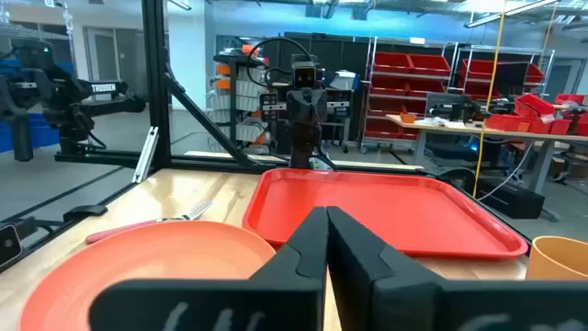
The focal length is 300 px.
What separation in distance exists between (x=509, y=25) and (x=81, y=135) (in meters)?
5.722

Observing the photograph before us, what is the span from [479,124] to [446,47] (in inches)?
86.94

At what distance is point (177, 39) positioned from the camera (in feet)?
16.070

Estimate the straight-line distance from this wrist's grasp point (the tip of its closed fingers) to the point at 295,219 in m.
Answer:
0.430

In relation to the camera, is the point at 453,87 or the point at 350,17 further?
the point at 350,17

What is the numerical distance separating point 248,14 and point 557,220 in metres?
4.813

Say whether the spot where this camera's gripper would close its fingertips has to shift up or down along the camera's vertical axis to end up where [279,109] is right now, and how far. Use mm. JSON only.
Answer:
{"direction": "up", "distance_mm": 134}

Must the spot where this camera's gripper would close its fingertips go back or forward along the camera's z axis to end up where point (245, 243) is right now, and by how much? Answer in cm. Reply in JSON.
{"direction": "forward", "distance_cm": 30.1}

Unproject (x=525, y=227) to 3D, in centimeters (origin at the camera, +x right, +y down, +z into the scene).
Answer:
(185.2, 47.7, 235.6)

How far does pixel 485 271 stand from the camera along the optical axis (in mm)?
408

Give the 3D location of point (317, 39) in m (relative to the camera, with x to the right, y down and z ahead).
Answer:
(0.340, -1.875, 4.336)

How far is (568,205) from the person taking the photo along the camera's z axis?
2.847 m

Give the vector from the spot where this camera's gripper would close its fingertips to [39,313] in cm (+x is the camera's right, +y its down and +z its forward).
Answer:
(-24.6, 11.6, 16.3)

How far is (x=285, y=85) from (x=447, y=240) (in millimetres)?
410

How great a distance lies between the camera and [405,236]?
0.491m

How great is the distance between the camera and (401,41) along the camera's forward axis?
417.2 centimetres

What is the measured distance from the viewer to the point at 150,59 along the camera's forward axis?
0.693 meters

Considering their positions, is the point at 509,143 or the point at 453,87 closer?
the point at 509,143

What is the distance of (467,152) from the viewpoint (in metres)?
3.123

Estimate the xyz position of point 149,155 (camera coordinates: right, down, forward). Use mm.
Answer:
(-348, -29, 709)

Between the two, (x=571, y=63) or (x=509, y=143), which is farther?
(x=571, y=63)

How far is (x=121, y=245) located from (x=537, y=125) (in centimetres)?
293.3

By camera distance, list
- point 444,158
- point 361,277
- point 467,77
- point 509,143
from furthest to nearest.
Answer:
1. point 467,77
2. point 509,143
3. point 444,158
4. point 361,277

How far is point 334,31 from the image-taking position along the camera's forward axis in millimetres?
4787

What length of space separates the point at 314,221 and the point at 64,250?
0.461 meters

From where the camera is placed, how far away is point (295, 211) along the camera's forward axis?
0.561 m

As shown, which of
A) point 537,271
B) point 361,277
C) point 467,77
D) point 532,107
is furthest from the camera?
point 467,77
